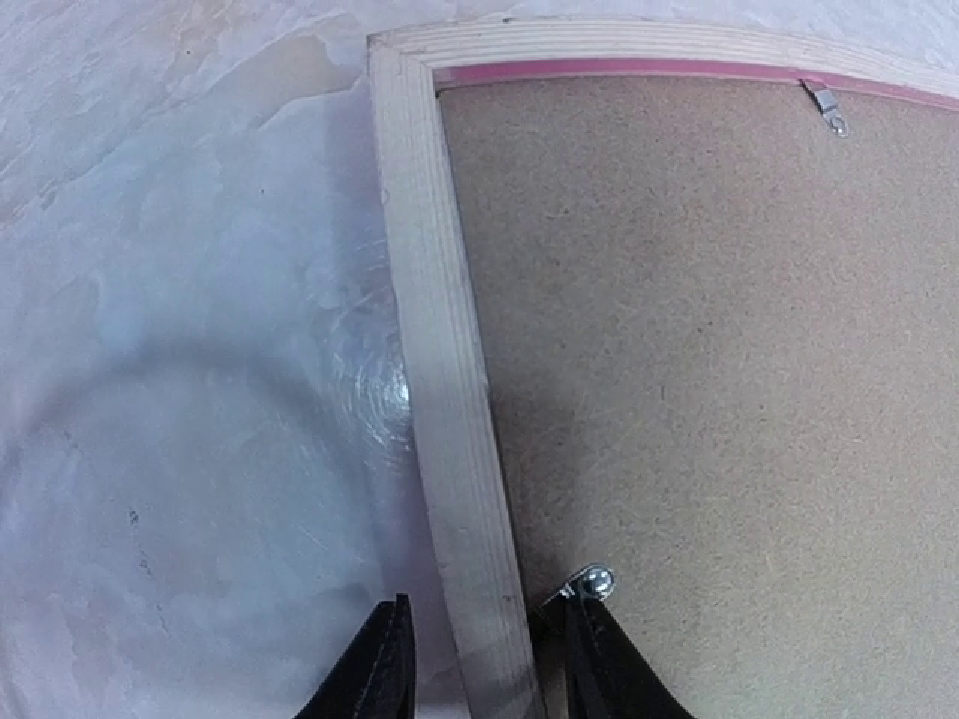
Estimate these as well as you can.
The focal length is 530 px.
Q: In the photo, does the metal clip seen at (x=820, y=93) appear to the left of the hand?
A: no
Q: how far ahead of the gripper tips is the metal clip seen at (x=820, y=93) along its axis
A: Approx. 7.5 cm.
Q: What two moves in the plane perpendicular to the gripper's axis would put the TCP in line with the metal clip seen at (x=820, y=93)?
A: 9.7 cm right and 10.5 cm up.
